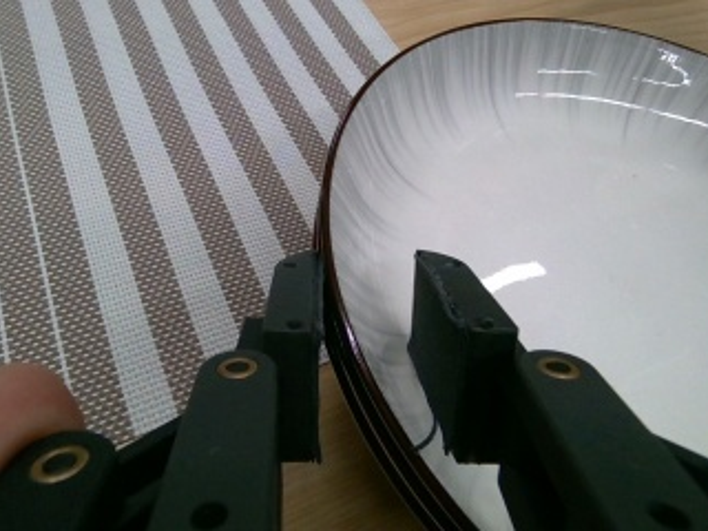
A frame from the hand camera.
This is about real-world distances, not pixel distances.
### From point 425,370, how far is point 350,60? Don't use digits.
Sixteen centimetres.

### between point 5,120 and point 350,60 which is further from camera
Point 350,60.

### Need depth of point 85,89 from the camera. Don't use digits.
Seventeen centimetres.

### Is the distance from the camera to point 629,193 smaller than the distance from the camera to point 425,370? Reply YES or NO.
NO.

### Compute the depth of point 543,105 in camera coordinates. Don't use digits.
Seventeen centimetres.

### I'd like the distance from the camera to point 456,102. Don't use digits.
Fifteen centimetres.

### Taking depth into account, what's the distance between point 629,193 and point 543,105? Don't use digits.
Five centimetres.

